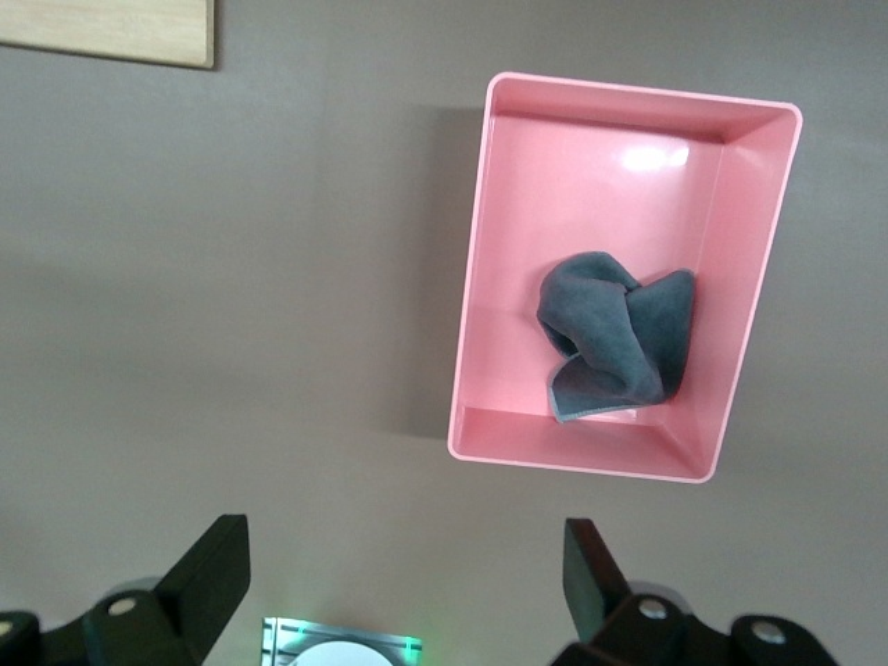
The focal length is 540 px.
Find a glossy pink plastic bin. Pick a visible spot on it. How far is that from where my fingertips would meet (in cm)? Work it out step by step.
Where the fingertips would meet: at (412, 530), depth ≈ 16.4 cm
Glossy pink plastic bin: at (661, 179), depth ≈ 51.5 cm
Forward = object depth − fingertip depth = 51.5 − 16.4 = 35.1 cm
Right of the fingertips ≈ 21.7 cm
Down from the fingertips ≈ -21.0 cm
Straight-line distance = √(forward² + right² + down²) = √(35.1² + 21.7² + (-21.0)²) = 46.3 cm
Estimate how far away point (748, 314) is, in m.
0.446
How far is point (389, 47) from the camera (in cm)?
49.4
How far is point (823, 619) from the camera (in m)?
0.633
